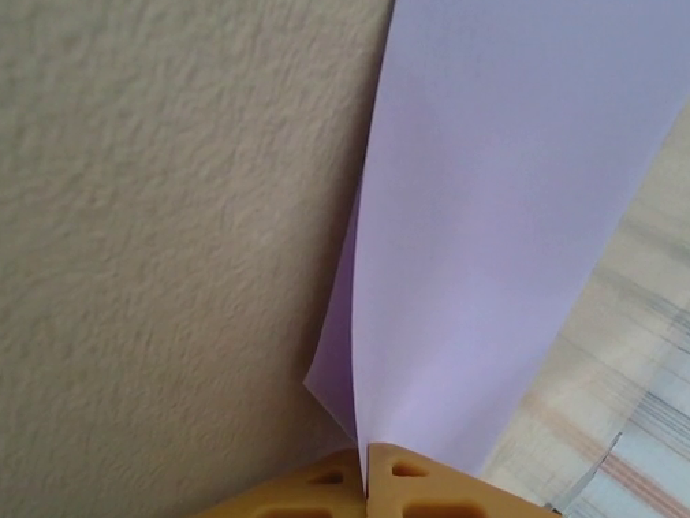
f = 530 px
| lens-to-point (432, 438) distance (m) | 0.117 |
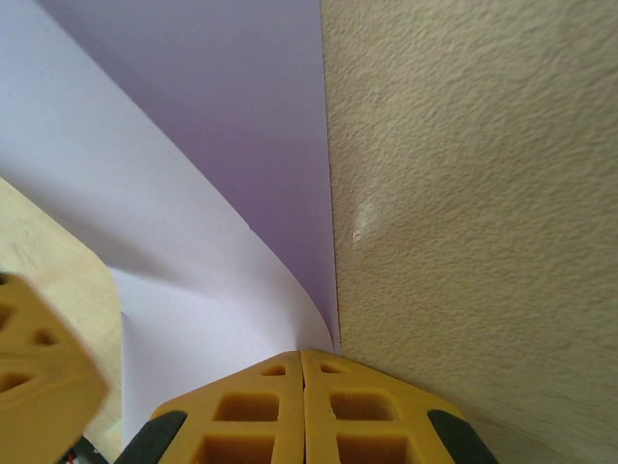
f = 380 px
| lens-to-point (277, 93) distance (m) | 0.061 |
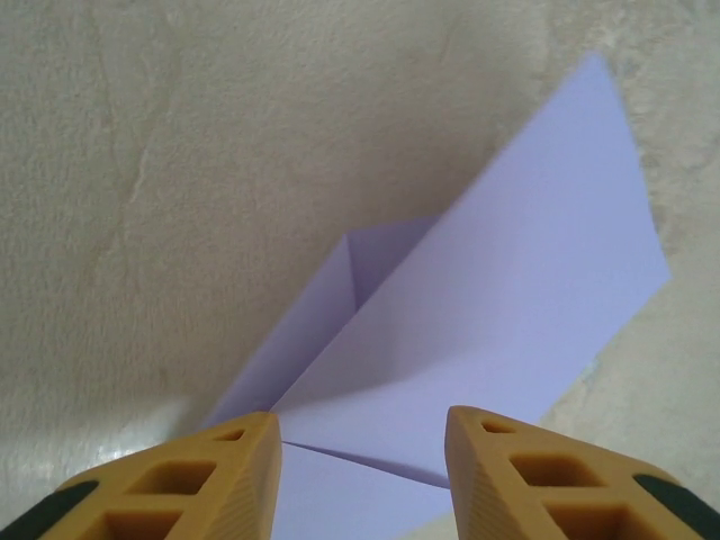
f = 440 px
| lens-to-point (38, 235) distance (m) | 0.087 |
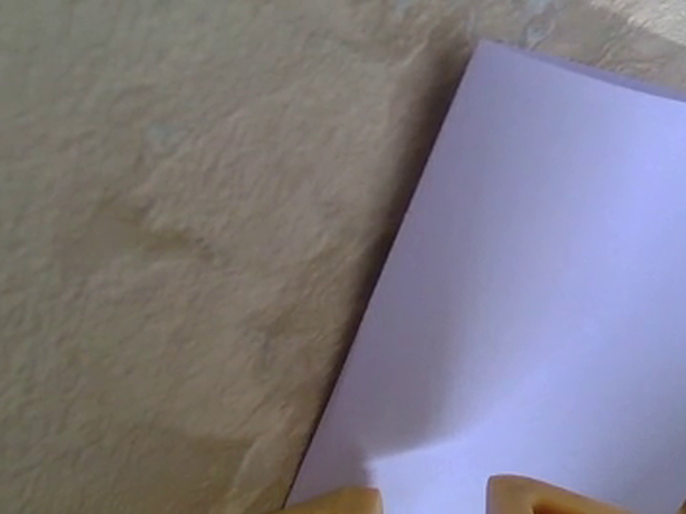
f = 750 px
| lens-to-point (613, 208) distance (m) | 0.079 |
